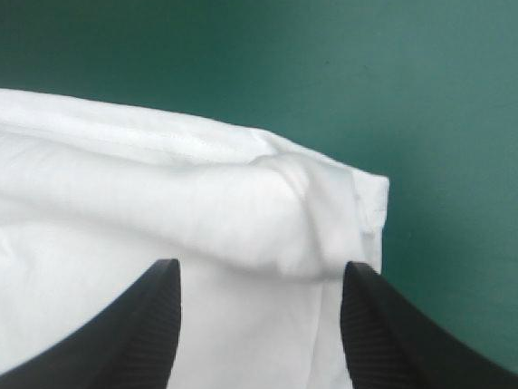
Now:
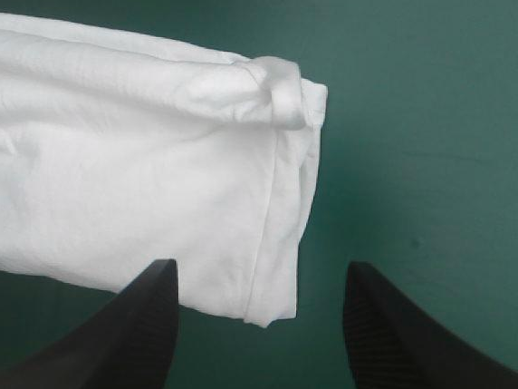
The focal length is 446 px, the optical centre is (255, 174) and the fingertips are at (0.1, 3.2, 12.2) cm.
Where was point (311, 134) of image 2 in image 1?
[369, 240]
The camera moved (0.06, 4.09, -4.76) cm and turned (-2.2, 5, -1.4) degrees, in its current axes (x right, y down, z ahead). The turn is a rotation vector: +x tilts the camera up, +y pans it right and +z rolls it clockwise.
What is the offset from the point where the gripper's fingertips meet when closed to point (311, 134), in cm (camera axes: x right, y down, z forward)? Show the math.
Same point in image 1: (369, 240)
Lens distortion: small
Corrected for the turn = (369, 240) rotated by (2.2, -5, 1.4) degrees = (326, 224)
Disparity in y = 224 - 134 = 90 px
Pixels from centre = 224 - 174 = 50 px
Depth = (focal length * move down - pixels from centre * move ahead) / disparity = (446 * 4.09 - 50 * (-4.76)) / 90 = (1824.14 - (-238)) / 90 = 2062.14 / 90 = 22.9 cm
Right of the camera = (x - centre x) * depth / focal length = (311 - 255) * 22.9 / 446 = 2.9 cm
Down from the camera = (y - centre y) * depth / focal length = (134 - 174) * 22.9 / 446 = -2.1 cm
From the fingertips = (right, down, depth) - fingertips = (2.9, -2.1, 22.9) - (0.1, 3.2, 12.2) = (2.8, -5.3, 10.7) cm
Between the fingers? no
